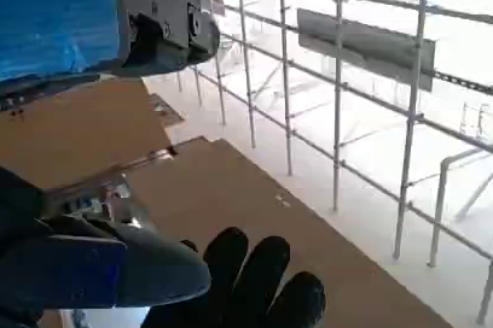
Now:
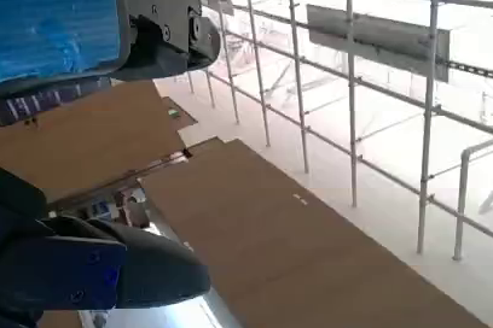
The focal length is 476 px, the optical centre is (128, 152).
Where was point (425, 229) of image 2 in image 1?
[403, 235]
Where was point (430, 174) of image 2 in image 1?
[410, 181]
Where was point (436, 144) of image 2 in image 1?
[417, 152]
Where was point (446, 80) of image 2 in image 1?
[429, 89]
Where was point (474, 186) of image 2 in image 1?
[451, 195]
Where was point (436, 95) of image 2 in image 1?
[420, 104]
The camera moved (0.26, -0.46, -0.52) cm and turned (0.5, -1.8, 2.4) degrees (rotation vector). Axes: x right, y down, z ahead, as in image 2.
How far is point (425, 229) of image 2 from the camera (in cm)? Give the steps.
In image 1: (403, 235)
Lens distortion: small
Corrected for the turn = (403, 235) rotated by (-0.5, 1.8, -2.4) degrees = (427, 229)
Disparity in x = 427 - 425 = 2 px, too small to triangulate
Depth ~ 305.8 cm
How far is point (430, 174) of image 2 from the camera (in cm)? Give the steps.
In image 1: (410, 181)
Lens distortion: small
Corrected for the turn = (410, 181) rotated by (-0.5, 1.8, -2.4) degrees = (432, 173)
Disparity in x = 432 - 430 = 2 px, too small to triangulate
Depth ~ 322.3 cm
